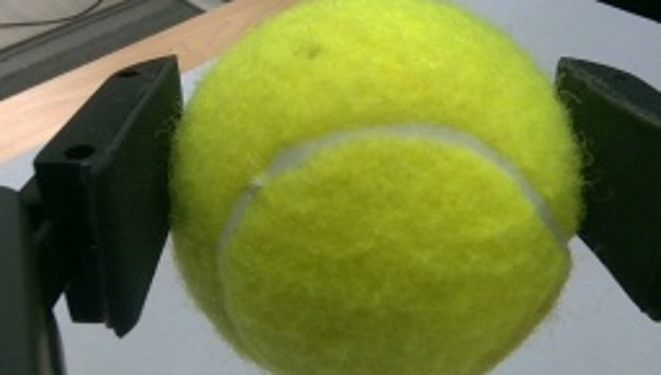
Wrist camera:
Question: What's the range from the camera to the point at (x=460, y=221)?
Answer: It's 0.075 metres away.

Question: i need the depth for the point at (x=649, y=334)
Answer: It's 0.293 metres away.

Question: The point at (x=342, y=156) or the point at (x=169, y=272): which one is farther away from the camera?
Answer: It would be the point at (x=169, y=272).

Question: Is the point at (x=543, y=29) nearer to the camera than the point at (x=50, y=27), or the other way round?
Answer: The point at (x=543, y=29), I think.

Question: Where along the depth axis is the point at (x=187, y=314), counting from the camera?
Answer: Depth: 0.292 metres.

